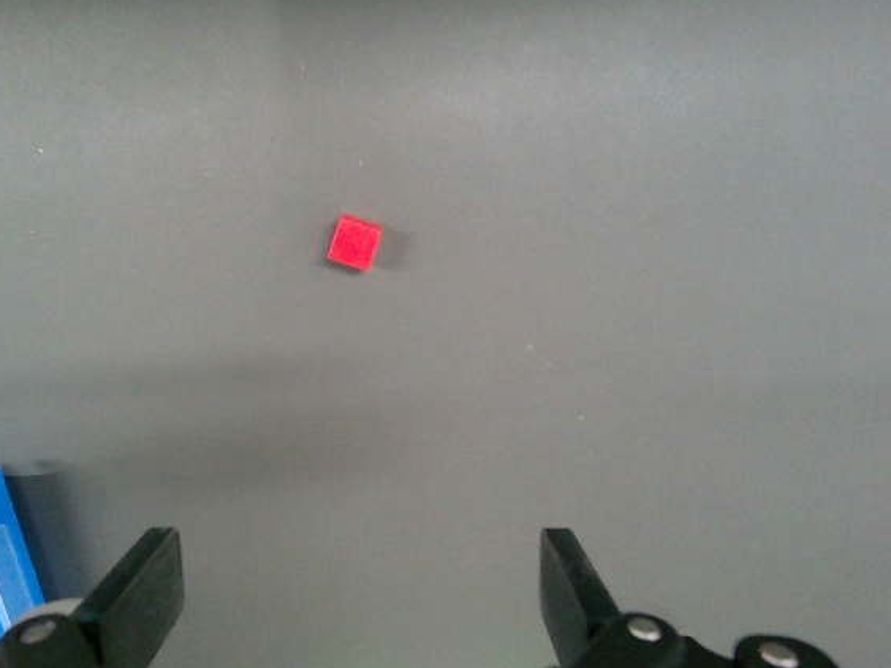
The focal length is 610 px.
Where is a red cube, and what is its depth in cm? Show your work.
Pixel: (355, 244)
Endpoints: (348, 265), (363, 220)
Size in the image = √((363 - 348)² + (265 - 220)²) = 47 px
Real size ≈ 3.9 cm
Distance from the camera = focal length × real size / size in the image = 610 × 3.9 / 47 = 50.6 cm
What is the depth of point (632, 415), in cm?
57.1
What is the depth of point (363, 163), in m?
0.516
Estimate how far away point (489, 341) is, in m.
0.554
